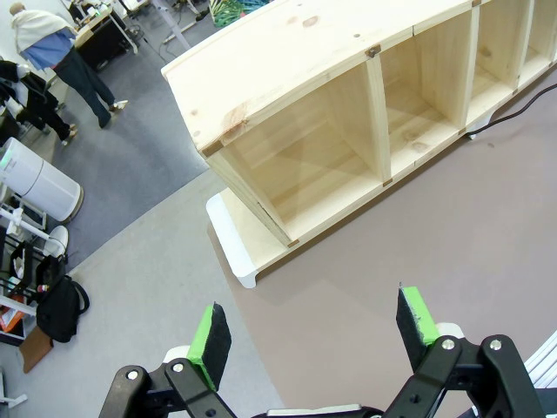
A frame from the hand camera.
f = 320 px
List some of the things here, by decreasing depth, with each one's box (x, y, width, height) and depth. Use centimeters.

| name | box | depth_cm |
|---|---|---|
| black cable | [127, 24, 17, 20] | 337.9 |
| wooden desk | [74, 6, 64, 48] | 276.6 |
| white cylindrical trash can | [0, 138, 83, 84] | 200.6 |
| brown cardboard piece | [19, 327, 34, 47] | 185.1 |
| black backpack | [37, 275, 53, 67] | 177.3 |
| wooden shelf | [227, 63, 160, 178] | 57.7 |
| wooden shelf | [381, 12, 92, 164] | 50.4 |
| wooden shelf | [466, 0, 64, 125] | 39.7 |

